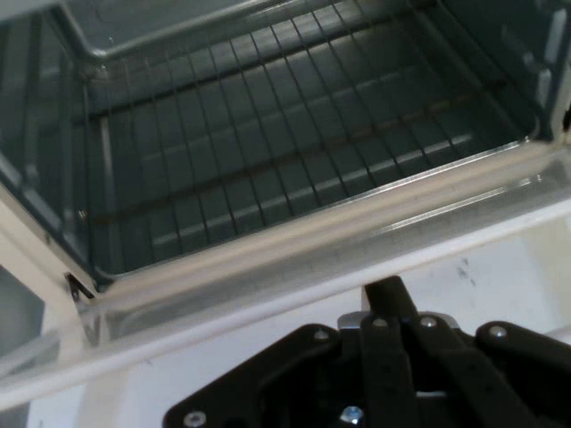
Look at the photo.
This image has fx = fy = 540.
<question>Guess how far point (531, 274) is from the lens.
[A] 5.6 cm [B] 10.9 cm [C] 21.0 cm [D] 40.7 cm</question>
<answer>D</answer>
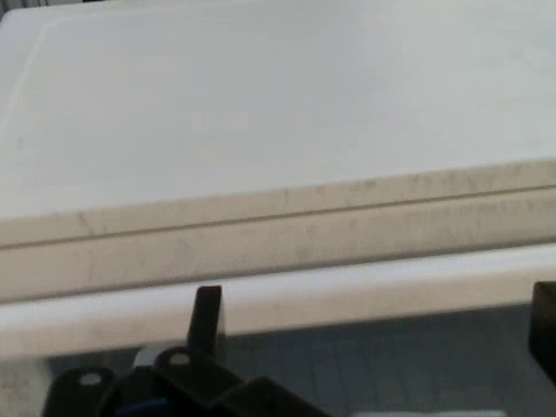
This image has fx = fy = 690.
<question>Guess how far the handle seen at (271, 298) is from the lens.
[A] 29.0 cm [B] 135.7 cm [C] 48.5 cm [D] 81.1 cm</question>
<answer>A</answer>
